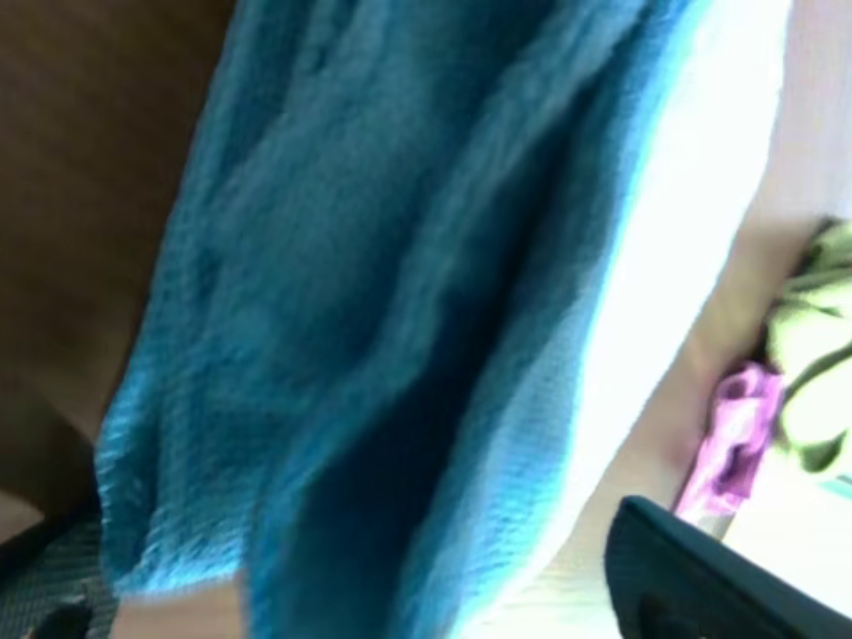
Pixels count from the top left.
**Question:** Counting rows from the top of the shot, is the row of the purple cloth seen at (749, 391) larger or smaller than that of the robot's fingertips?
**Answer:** Smaller

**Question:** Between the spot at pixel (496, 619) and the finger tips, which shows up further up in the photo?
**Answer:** The finger tips

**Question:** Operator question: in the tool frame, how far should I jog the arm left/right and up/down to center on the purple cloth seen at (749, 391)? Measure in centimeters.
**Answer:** 29.3 centimeters right; 16.5 centimeters down

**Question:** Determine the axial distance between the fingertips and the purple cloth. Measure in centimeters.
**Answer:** Around 29.3 centimeters

